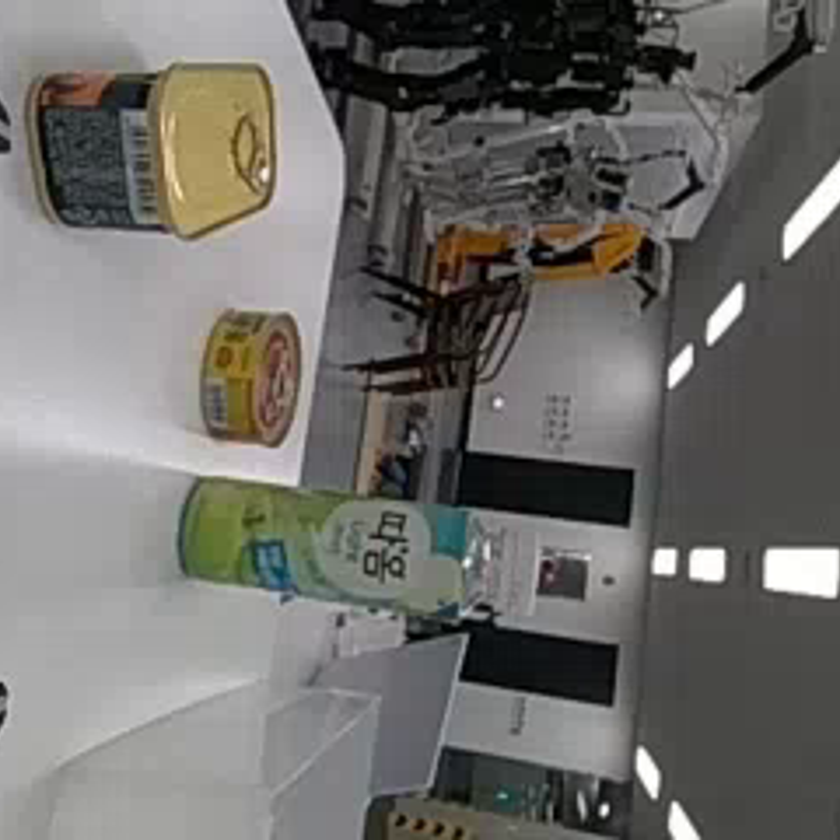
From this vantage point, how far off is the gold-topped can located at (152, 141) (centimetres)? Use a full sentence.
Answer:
The depth of the gold-topped can located at (152, 141) is 23.7 centimetres.
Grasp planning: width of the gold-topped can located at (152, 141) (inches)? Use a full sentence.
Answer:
The real width of the gold-topped can located at (152, 141) is roughly 1.9 inches.
